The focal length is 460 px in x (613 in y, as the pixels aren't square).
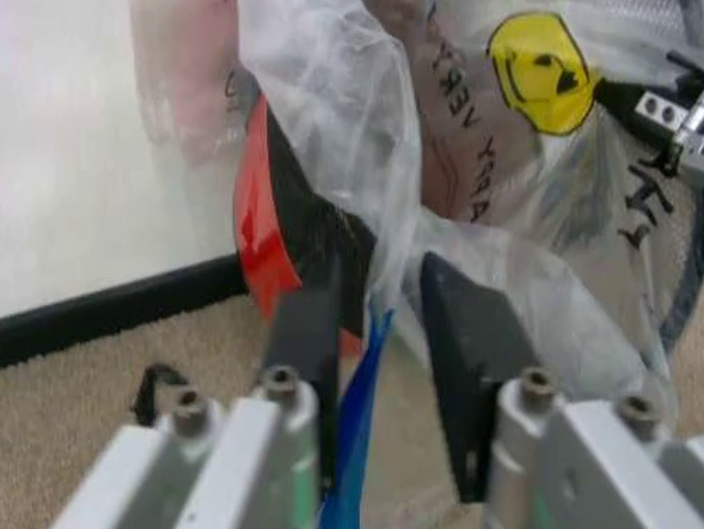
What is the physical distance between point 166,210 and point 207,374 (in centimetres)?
14.3

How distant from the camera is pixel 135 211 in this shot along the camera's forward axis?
46.2 cm

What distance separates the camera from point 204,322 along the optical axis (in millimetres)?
545

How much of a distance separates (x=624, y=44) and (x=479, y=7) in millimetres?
82

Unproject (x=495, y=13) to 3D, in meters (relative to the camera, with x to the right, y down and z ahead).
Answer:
(0.085, -0.111, 0.274)

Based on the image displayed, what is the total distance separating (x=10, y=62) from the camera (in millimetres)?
352

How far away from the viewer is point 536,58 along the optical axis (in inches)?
10.70

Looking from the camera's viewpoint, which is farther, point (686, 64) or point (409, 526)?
point (409, 526)

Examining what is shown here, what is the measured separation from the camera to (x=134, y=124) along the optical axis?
420 mm

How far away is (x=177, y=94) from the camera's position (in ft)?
1.18

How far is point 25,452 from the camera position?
17.06 inches

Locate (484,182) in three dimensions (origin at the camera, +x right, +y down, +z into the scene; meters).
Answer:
(0.087, -0.040, 0.301)

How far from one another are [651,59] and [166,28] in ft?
1.03

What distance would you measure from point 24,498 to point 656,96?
1.798ft

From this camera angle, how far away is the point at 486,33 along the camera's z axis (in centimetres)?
27.7

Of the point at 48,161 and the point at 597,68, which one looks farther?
the point at 48,161

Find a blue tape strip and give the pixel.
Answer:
[356,424]

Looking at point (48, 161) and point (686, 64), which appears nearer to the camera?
point (686, 64)
